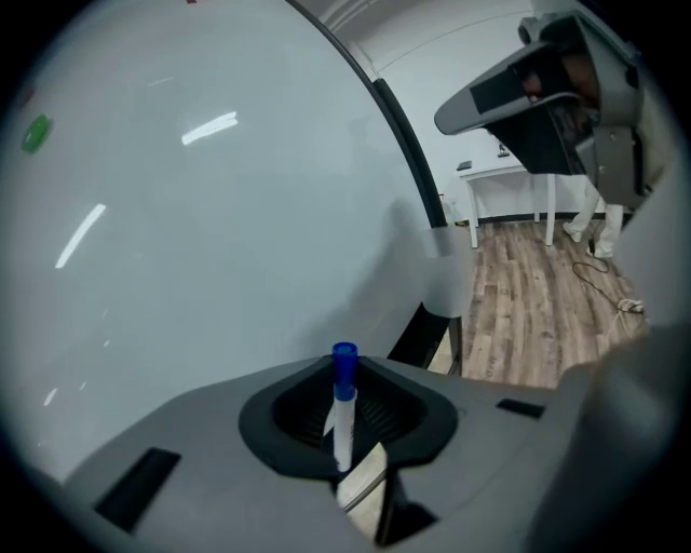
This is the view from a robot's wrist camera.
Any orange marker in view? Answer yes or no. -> no
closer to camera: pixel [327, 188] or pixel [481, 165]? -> pixel [327, 188]
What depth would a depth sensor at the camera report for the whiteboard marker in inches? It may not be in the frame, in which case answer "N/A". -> 4.1 in
